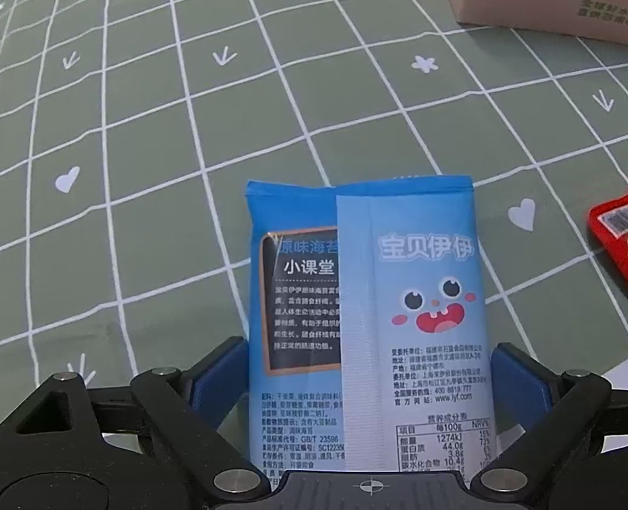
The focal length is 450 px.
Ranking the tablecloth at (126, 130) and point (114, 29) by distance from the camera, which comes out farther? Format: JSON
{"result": "point (114, 29)"}
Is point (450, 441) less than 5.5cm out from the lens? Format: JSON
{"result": false}
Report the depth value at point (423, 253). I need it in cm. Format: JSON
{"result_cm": 14.9}
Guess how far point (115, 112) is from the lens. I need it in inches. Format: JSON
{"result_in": 8.5}
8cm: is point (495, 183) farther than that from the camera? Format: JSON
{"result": true}
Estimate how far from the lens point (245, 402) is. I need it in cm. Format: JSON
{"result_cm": 14.3}
